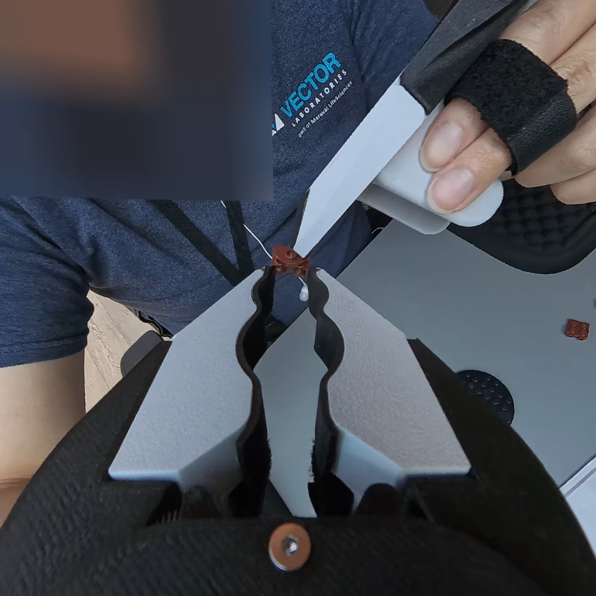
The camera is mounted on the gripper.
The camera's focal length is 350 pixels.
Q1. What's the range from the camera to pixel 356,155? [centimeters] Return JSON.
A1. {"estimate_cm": 12.3}

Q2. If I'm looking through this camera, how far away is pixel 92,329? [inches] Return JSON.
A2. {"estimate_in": 64.3}

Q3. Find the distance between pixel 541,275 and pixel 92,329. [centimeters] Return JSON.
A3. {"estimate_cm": 176.0}

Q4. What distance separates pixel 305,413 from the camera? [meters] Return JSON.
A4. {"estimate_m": 0.390}

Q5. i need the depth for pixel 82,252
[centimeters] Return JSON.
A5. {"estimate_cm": 29.7}

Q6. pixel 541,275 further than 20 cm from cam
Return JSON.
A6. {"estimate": true}

